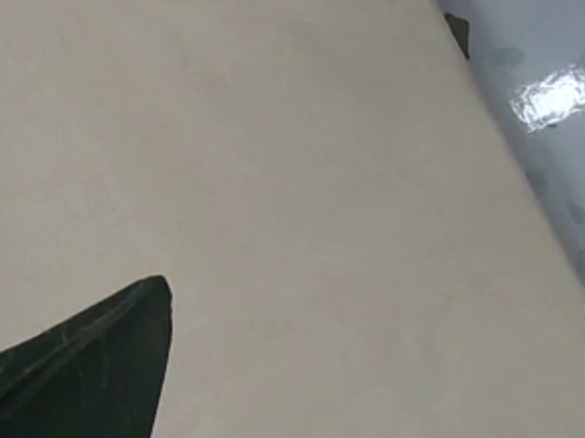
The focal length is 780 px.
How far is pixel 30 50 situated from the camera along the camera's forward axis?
286mm

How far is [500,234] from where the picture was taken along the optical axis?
0.875 ft

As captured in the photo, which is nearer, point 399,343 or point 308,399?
point 399,343

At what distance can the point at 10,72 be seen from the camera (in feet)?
0.963

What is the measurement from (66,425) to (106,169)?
0.673ft

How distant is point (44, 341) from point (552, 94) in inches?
7.20

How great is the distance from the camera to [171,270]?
31.7cm

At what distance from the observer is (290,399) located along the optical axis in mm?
333

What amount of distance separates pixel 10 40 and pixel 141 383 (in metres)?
0.190

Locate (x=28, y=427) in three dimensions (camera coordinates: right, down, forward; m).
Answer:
(-0.031, 0.024, 0.096)

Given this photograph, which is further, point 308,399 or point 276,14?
point 308,399

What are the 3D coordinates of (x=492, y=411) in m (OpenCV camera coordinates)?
(0.080, 0.077, 0.306)

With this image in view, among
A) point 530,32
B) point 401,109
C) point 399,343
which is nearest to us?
point 530,32

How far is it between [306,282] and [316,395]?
56 mm

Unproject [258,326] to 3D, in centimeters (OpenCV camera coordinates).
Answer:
(-1.3, 4.3, 31.8)

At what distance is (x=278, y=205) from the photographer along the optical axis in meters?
0.288

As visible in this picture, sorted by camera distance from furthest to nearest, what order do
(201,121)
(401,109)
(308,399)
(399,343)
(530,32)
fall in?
(308,399) > (399,343) > (201,121) > (401,109) > (530,32)

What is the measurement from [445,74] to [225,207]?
0.322ft

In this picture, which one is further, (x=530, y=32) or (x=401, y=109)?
(x=401, y=109)

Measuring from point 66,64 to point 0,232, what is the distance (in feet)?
0.283

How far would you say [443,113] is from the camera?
0.252 m

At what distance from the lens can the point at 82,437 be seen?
112 mm

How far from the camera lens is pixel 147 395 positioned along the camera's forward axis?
0.142 meters
